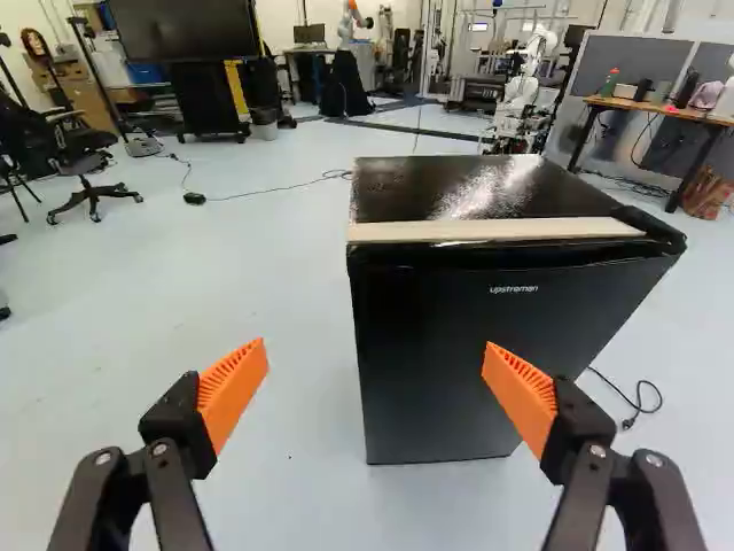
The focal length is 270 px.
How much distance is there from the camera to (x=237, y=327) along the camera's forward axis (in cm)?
132.2

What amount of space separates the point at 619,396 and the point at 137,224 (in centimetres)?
313.8

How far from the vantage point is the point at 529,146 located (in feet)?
8.51

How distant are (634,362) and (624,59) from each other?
275.6cm

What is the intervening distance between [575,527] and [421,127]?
17.761ft

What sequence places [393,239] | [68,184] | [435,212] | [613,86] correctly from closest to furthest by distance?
1. [393,239]
2. [435,212]
3. [613,86]
4. [68,184]

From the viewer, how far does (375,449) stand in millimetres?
794

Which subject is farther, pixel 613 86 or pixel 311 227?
pixel 613 86

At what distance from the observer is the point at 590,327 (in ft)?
1.55

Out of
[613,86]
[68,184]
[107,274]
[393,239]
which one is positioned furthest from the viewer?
[68,184]

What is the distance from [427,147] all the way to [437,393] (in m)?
3.95

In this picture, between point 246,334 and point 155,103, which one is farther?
point 155,103

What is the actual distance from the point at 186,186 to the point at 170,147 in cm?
173.1

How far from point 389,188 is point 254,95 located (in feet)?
15.74

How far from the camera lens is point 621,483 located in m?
0.10

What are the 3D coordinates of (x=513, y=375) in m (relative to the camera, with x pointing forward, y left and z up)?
(0.146, -0.072, -0.048)

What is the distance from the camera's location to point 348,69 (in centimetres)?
498.3

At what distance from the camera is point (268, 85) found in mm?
3950

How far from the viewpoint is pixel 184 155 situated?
11.357ft

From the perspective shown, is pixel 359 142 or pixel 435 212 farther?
pixel 359 142

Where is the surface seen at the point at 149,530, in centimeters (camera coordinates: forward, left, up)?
(74.1, 64.2, -68.6)

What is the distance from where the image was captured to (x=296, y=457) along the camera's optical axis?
89.9cm

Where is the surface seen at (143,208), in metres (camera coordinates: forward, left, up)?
(2.301, 1.993, 0.671)
